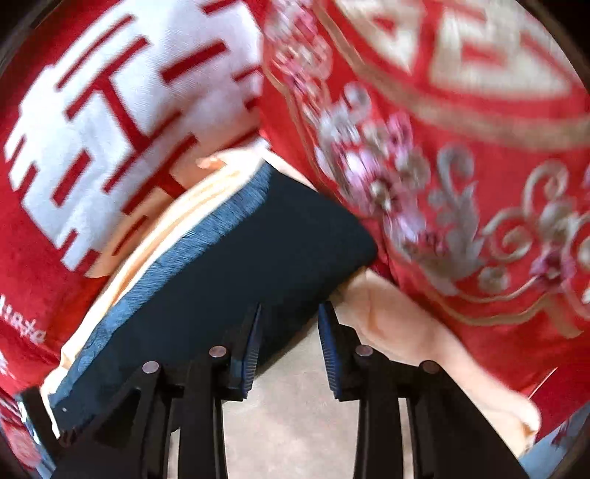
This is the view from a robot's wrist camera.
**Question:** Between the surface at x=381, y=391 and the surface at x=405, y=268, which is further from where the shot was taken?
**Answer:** The surface at x=405, y=268.

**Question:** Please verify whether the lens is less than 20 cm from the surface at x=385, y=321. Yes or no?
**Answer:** Yes.

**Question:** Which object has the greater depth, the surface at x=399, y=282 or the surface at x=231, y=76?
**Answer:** The surface at x=231, y=76.

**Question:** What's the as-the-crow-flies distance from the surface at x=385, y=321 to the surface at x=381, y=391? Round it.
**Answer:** About 10 cm.

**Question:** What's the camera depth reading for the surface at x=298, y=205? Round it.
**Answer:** About 19 cm.

